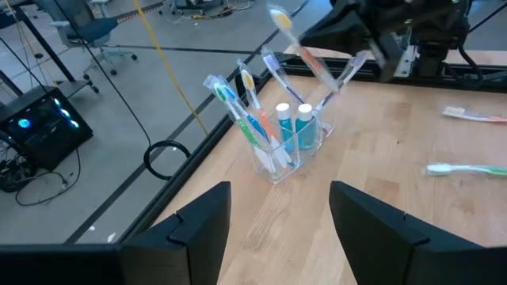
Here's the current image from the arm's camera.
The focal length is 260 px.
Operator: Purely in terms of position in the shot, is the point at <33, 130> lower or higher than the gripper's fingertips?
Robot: higher
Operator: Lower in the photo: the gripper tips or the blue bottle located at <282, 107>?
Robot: the gripper tips
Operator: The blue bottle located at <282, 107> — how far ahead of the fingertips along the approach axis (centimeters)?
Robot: 33.2 cm
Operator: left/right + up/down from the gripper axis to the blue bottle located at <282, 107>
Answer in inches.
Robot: 1.3 in right / 1.3 in down
